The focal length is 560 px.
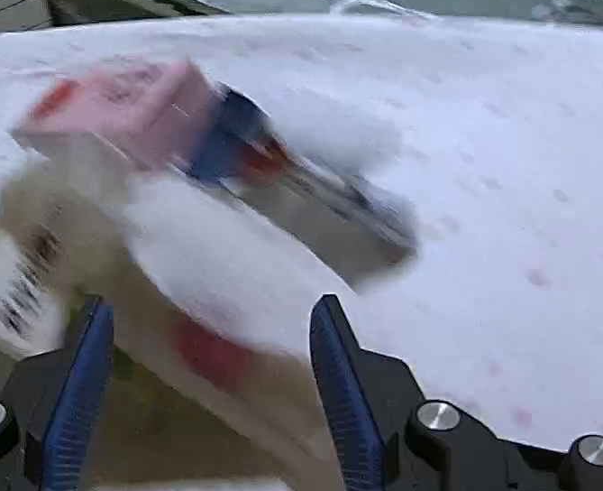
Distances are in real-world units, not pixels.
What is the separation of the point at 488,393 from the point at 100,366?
0.172 meters

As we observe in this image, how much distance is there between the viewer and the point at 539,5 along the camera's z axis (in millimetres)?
827

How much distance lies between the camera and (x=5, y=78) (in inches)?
17.60

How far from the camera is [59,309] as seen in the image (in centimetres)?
16.1

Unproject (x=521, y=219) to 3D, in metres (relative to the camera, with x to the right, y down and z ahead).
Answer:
(0.121, -0.011, 0.287)

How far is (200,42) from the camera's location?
16.93 inches

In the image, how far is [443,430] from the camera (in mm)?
79

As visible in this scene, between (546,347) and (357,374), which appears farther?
(546,347)

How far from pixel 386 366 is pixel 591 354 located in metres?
0.176

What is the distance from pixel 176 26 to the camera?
1.462ft

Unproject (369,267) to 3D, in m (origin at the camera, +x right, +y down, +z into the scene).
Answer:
(0.033, 0.011, 0.272)

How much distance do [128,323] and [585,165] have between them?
0.933 ft

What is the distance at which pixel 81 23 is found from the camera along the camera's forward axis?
1568 mm

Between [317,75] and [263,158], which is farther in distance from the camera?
[317,75]

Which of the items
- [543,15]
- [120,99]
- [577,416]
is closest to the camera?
[577,416]

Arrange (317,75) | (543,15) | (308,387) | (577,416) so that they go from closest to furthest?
(308,387) < (577,416) < (317,75) < (543,15)

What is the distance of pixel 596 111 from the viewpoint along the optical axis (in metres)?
0.337

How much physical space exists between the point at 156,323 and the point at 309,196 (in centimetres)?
10.3

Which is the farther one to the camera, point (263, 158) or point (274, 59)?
point (274, 59)

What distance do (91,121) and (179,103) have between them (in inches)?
1.73

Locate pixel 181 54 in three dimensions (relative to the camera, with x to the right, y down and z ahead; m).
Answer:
(-0.096, -0.156, 0.427)

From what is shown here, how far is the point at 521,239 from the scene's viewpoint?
27.7 cm

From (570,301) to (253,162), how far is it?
0.165 meters
